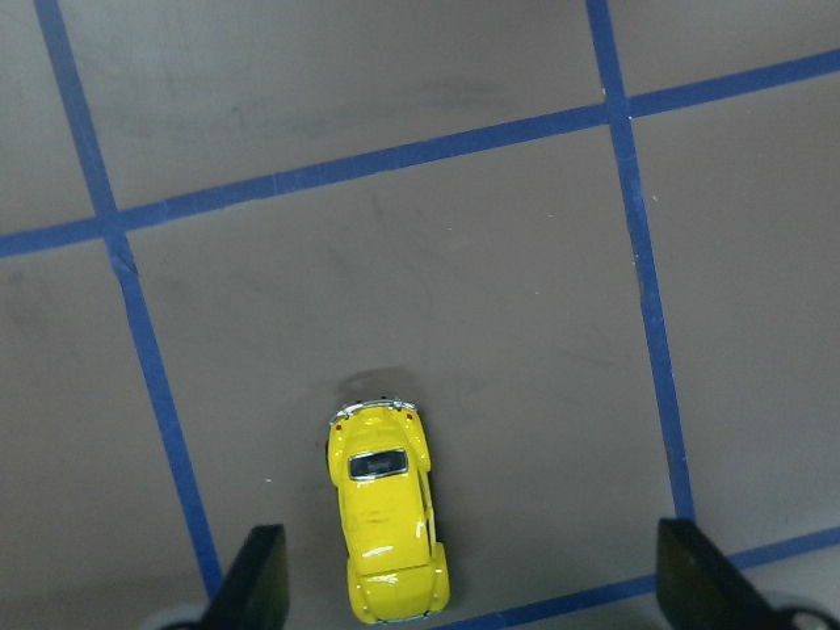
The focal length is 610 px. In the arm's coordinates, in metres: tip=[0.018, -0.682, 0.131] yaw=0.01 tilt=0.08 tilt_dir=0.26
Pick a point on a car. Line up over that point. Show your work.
Car: pixel (377, 449)
Going straight down, the gripper lands at: (427, 406)
Gap right in the picture ~ -0.024 m
Gap up in the picture ~ -0.011 m
Picture right, in the arm's axes = (cos(yaw), sin(yaw)) = (cos(0.01), sin(0.01)) = (1.000, 0.010)
Picture up, in the arm's axes = (-sin(yaw), cos(yaw)) = (-0.010, 1.000)
Move = gap right * picture right + gap up * picture up = -0.024 * (1.000, 0.010) + (-0.011) * (-0.010, 1.000) = (-0.024, -0.011) m
New position = tip + move = (0.018, -0.682) + (-0.024, -0.011) = (-0.006, -0.693) m
Distance to move = sqrt((-0.024)**2 + (-0.011)**2) = 0.026 m
Already lined up (within 0.02 m)? 0.026 >= 0.02, so no
